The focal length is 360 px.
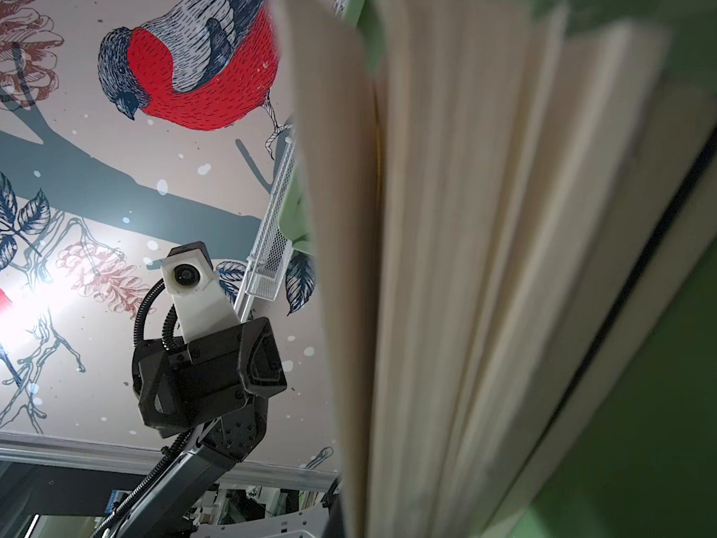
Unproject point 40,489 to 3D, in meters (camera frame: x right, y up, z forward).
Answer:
(-0.706, -0.461, 0.873)

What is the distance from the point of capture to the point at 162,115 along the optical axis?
61.4cm

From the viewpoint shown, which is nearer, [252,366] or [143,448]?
[252,366]

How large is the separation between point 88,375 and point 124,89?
20.36 inches

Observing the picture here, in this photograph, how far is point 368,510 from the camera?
0.064 meters

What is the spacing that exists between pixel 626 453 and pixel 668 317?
32mm

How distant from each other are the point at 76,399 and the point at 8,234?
32.6 centimetres

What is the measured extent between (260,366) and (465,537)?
289mm

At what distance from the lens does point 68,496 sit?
888mm

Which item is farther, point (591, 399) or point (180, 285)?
point (180, 285)

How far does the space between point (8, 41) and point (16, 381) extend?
0.558 m

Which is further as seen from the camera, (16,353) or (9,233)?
(16,353)

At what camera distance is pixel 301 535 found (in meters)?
0.530

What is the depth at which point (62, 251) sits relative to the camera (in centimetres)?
67.3

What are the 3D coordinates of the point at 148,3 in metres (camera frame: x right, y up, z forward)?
(-0.305, 0.366, 0.556)

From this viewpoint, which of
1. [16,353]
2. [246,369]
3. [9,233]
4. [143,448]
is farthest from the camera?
[143,448]

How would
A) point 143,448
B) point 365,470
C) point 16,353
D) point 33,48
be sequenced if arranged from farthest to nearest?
point 143,448 → point 16,353 → point 33,48 → point 365,470

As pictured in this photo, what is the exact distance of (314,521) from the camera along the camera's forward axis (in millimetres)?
550

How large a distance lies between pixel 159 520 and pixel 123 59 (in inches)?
23.94

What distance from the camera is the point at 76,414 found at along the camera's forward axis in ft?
2.592

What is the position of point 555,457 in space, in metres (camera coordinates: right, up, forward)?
(0.055, -0.049, 0.096)

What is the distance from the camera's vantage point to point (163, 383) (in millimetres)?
311

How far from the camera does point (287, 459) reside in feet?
3.022
